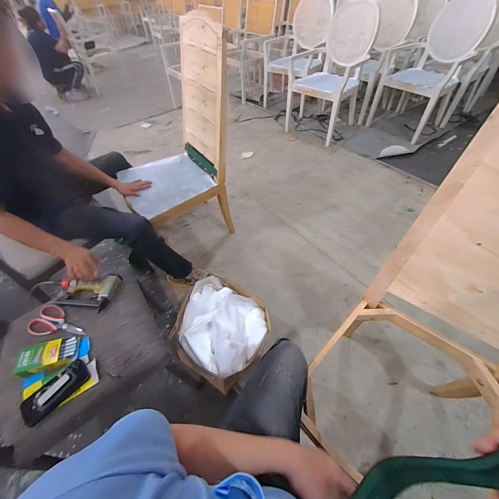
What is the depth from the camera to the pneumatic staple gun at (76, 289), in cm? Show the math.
Edge pixels: (53, 299), (117, 292)
Actual size across the line of sight ≈ 23.0 cm
Size in pixels = √((117 - 53)² + (299 - 292)²) = 64 px
Focal length ≈ 240 px
Depth = focal length · actual size / size in pixels = 240 · 23.0 / 64 = 86.2 cm
